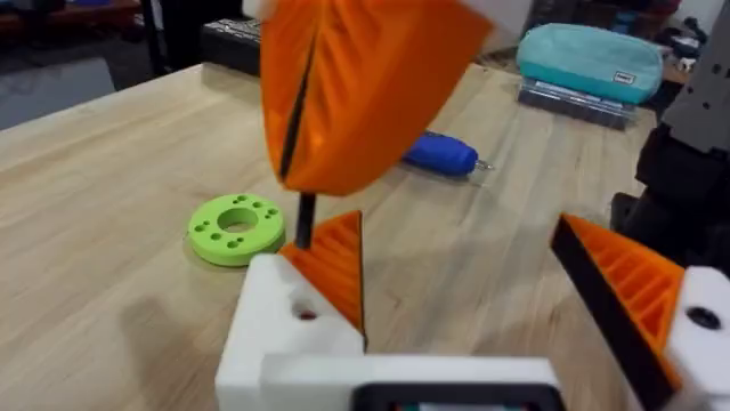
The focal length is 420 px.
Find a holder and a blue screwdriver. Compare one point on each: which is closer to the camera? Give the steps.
Holder: pixel (260, 235), depth ≈ 38.2 cm
Blue screwdriver: pixel (443, 153), depth ≈ 51.5 cm
Depths: 38.2 < 51.5
Answer: holder
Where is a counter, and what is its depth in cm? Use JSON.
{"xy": [103, 206], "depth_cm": 42.1}
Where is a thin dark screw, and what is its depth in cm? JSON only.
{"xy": [305, 219], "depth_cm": 12.0}
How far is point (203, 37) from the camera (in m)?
0.731
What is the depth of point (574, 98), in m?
0.729
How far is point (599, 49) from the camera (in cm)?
72.2
